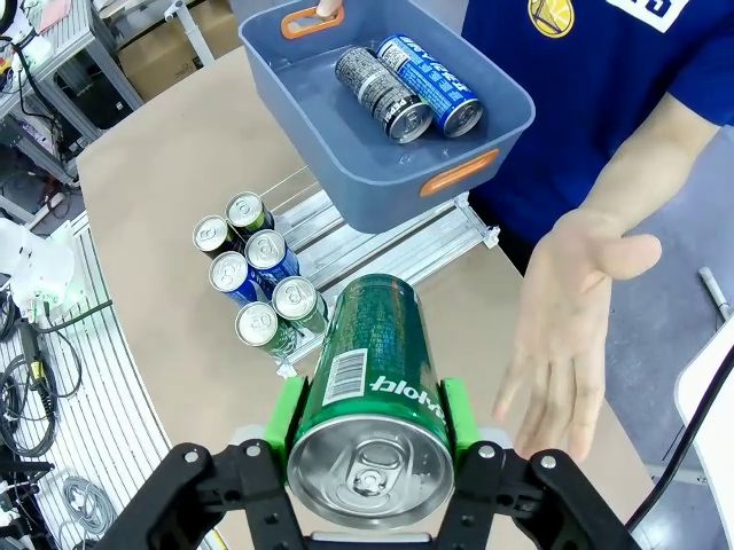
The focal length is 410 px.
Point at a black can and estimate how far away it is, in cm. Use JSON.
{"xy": [404, 115], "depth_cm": 35.4}
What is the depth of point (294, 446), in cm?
10.5
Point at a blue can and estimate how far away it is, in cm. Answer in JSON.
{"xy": [233, 277], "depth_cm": 48.1}
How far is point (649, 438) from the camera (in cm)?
131.1
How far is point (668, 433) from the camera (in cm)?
130.5
